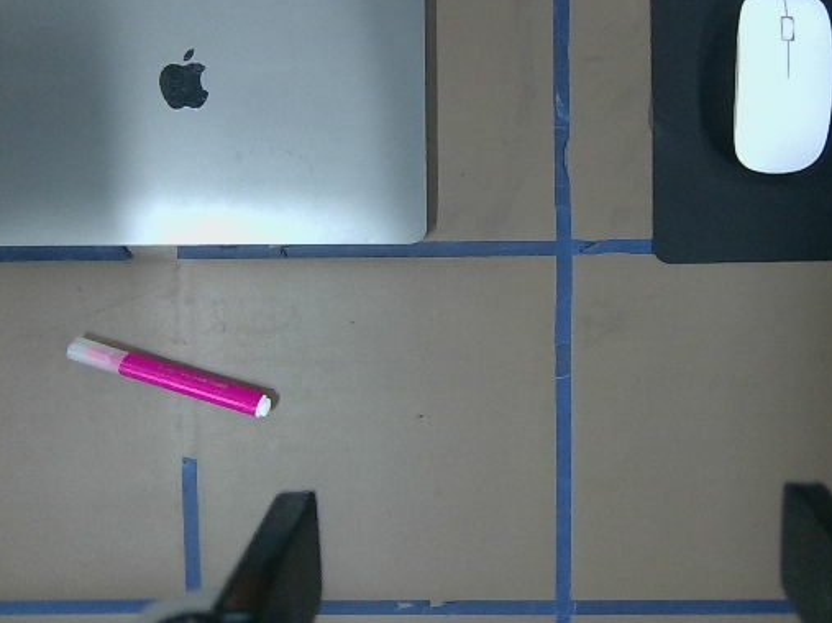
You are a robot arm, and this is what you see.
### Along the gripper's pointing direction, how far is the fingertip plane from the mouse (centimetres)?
31.3 cm

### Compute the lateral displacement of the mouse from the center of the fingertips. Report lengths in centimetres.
16.4 cm to the right

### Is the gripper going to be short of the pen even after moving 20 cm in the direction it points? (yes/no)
Yes

